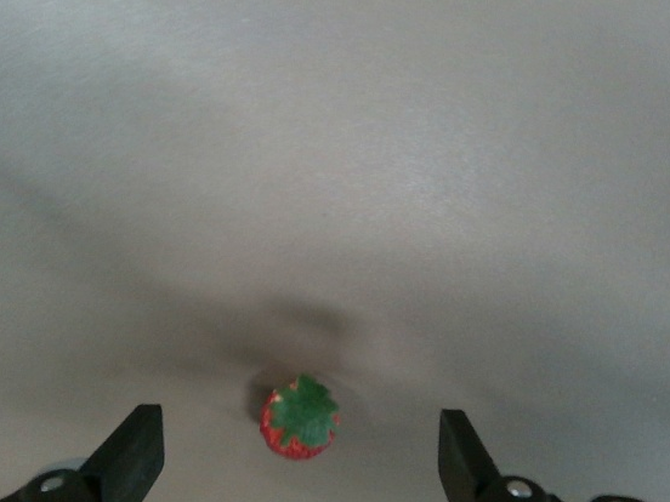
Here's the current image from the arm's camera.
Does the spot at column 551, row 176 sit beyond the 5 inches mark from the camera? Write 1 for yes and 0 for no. 1
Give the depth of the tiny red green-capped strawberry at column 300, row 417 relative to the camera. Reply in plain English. Roughly 7.0 inches.
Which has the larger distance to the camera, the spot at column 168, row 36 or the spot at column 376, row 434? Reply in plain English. That's the spot at column 376, row 434.
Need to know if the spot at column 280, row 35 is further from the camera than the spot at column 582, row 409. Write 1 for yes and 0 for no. 0
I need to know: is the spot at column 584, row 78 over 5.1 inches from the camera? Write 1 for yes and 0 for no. 1
